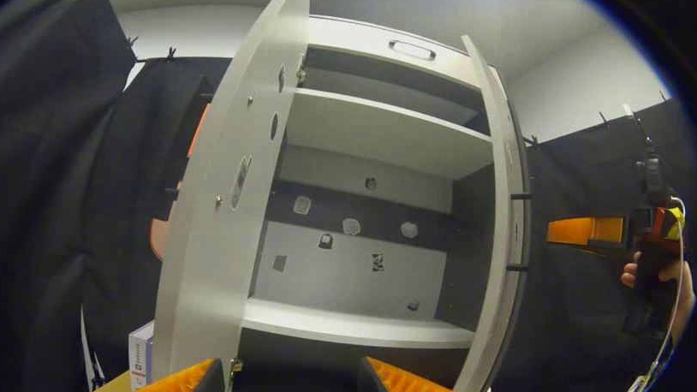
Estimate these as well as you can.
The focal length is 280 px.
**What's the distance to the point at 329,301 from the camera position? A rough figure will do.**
around 65 centimeters

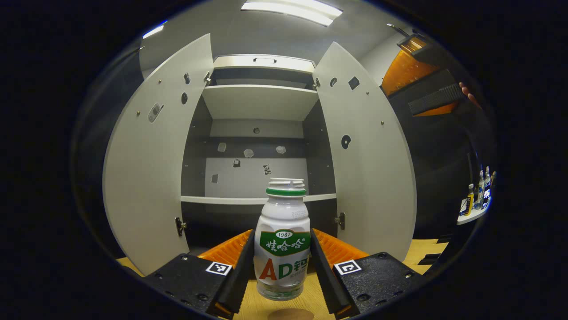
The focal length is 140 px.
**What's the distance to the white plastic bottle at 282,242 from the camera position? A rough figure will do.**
around 10 centimeters

